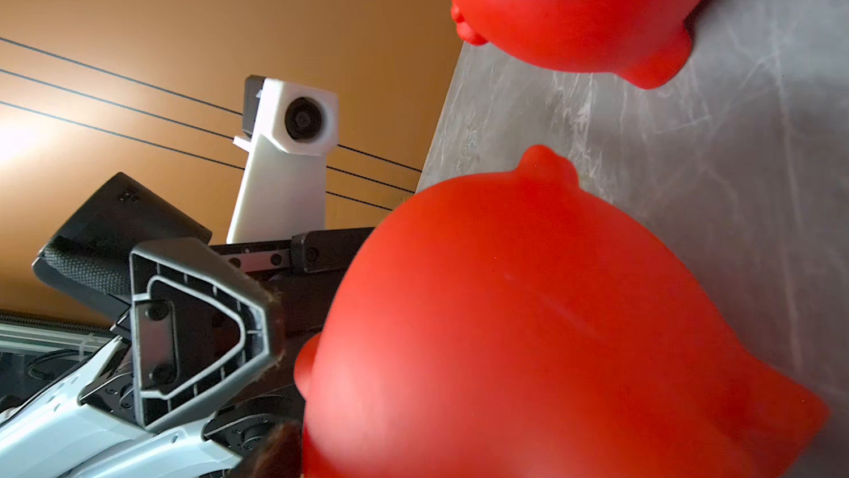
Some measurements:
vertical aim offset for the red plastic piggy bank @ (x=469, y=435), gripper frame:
up 28 mm
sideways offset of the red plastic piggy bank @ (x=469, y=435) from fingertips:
right 2 mm
